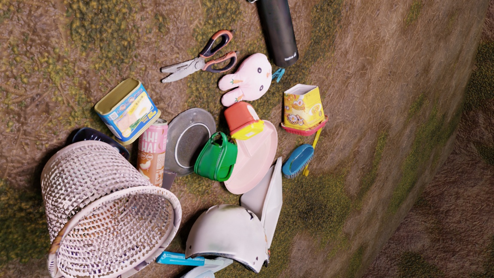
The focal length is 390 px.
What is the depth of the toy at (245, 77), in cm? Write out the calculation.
Opposite edges: (221, 103), (270, 64)
True span ≈ 15.5 cm
Span in pixels = √((270 − 221)² + (103 − 64)²) = 63 px
Distance from the camera = focal length × true span ÷ span in pixels = 390 × 15.5 ÷ 63 = 96.0 cm
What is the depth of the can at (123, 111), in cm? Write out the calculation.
Opposite edges: (112, 89), (143, 131)
True span ≈ 10.1 cm
Span in pixels = √((143 − 112)² + (131 − 89)²) = 52 px
Distance from the camera = focal length × true span ÷ span in pixels = 390 × 10.1 ÷ 52 = 75.8 cm
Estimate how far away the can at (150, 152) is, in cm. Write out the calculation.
Opposite edges: (159, 117), (152, 184)
True span ≈ 14.1 cm
Span in pixels = √((159 − 152)² + (184 − 117)²) = 67 px
Distance from the camera = focal length × true span ÷ span in pixels = 390 × 14.1 ÷ 67 = 82.1 cm
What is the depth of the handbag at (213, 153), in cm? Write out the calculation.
Opposite edges: (223, 132), (203, 177)
True span ≈ 12.0 cm
Span in pixels = √((223 − 203)² + (177 − 132)²) = 49 px
Distance from the camera = focal length × true span ÷ span in pixels = 390 × 12.0 ÷ 49 = 95.5 cm
